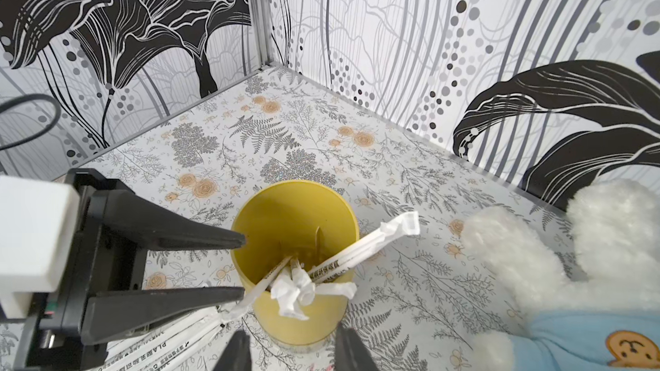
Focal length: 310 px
| camera-to-mustard-yellow cup seen at (281, 217) distance | 0.337m |
| gripper advance to level with the white teddy bear seen at (617, 355) | 0.103m |
| claw alignment to the white teddy bear seen at (617, 355) | right 0.269m / down 0.154m |
| sideways alignment to the mustard-yellow cup seen at (281, 217) | left 0.016m |
